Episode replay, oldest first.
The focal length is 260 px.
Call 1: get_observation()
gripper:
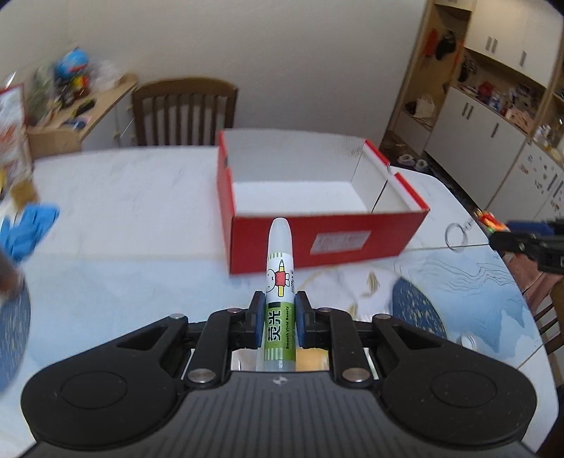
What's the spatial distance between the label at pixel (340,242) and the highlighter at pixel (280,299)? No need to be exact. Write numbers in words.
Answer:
twenty-three centimetres
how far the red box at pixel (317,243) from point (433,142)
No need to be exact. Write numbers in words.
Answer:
two hundred seventy-three centimetres
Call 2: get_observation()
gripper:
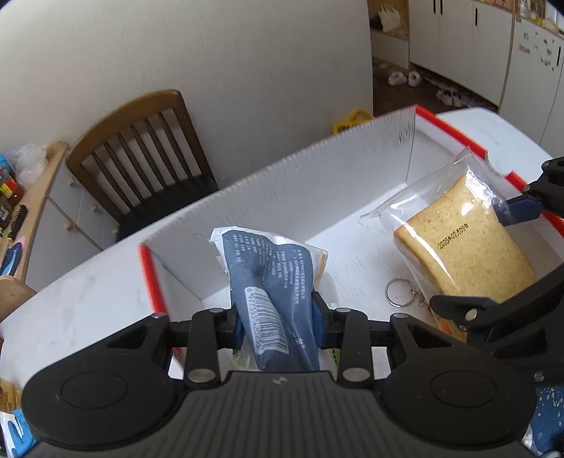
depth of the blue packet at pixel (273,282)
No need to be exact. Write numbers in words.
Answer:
thirteen centimetres
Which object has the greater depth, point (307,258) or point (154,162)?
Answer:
point (154,162)
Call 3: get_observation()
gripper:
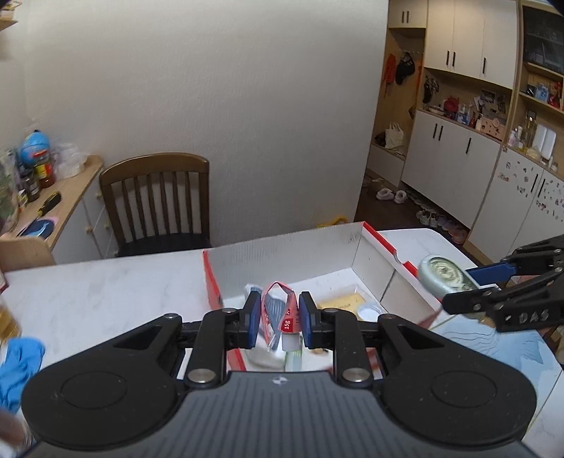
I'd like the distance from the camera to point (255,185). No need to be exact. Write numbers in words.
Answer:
one hundred twenty-two centimetres
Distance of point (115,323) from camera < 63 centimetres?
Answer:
yes
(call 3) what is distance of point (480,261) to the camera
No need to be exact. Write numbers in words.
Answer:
one hundred seventy-seven centimetres
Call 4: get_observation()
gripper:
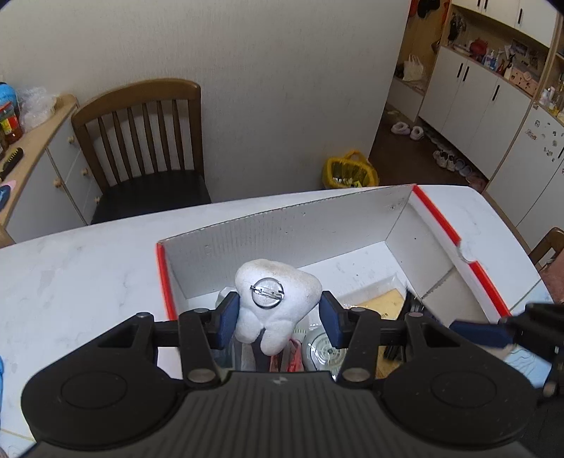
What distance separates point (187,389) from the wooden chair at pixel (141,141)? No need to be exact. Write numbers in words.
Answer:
ninety-eight centimetres
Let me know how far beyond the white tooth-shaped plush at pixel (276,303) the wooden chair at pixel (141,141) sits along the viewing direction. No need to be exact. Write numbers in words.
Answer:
sixty-eight centimetres
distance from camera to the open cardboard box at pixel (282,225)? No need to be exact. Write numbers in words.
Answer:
twenty-four centimetres
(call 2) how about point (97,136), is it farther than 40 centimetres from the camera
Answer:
yes
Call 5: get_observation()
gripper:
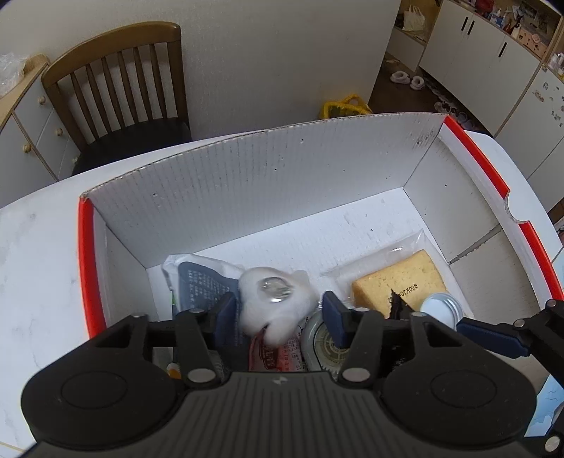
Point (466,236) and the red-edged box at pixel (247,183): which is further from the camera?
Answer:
point (466,236)
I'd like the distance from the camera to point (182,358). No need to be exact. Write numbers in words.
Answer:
seven centimetres
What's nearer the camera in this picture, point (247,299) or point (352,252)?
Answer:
point (247,299)
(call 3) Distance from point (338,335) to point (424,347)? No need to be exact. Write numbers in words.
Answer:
three centimetres
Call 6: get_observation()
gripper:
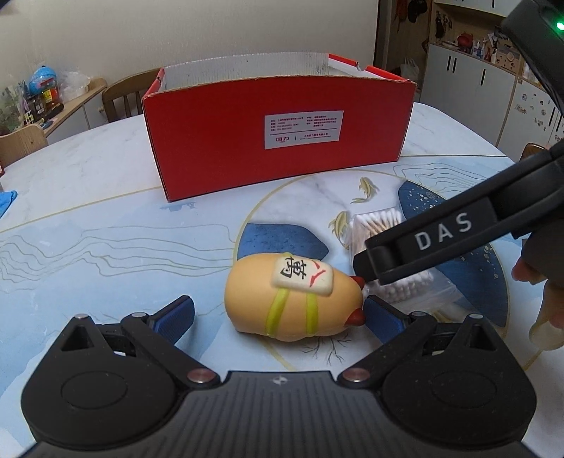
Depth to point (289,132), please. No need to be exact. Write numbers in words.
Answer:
twenty-four centimetres
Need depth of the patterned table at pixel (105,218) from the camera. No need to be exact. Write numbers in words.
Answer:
twenty-three centimetres
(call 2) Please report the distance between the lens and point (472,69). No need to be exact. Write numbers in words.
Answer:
one hundred thirty-four centimetres
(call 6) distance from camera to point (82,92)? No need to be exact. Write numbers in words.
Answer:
seventy-two centimetres
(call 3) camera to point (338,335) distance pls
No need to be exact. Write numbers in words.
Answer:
eight centimetres
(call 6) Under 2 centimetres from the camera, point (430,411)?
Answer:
no
